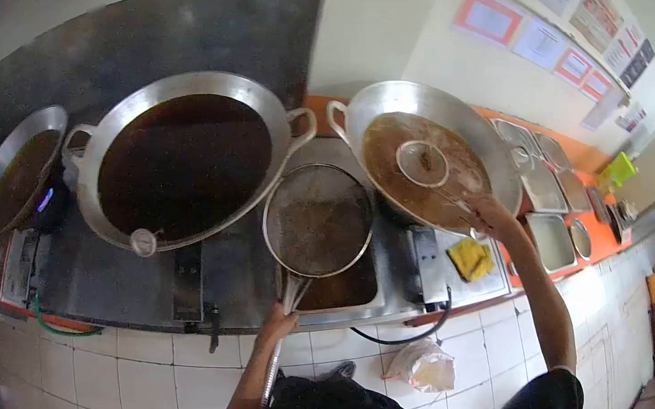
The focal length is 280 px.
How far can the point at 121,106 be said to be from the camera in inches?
23.67

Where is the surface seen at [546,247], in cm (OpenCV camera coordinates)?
(88.9, 16.8, 86.0)

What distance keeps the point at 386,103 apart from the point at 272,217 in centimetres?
48.1

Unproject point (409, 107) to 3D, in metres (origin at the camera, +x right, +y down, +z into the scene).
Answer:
(0.263, -0.316, 0.832)

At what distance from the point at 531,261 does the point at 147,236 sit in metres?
0.65

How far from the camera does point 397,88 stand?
2.631ft

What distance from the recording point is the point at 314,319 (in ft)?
2.04

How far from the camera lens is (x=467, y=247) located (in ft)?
2.85

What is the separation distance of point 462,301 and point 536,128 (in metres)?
1.09

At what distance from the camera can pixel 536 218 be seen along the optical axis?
86.0cm

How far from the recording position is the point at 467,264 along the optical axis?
0.82 meters

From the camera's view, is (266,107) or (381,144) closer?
(266,107)

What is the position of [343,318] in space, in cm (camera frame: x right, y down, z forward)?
(4.2, 29.6, 67.7)

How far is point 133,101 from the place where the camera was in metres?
0.61

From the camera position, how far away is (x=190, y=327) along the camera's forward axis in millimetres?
593

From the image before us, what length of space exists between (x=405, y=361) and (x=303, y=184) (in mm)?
1152

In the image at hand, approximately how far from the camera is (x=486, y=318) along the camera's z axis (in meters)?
1.56

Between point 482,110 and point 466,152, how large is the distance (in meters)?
0.53

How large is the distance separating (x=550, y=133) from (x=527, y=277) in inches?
52.39
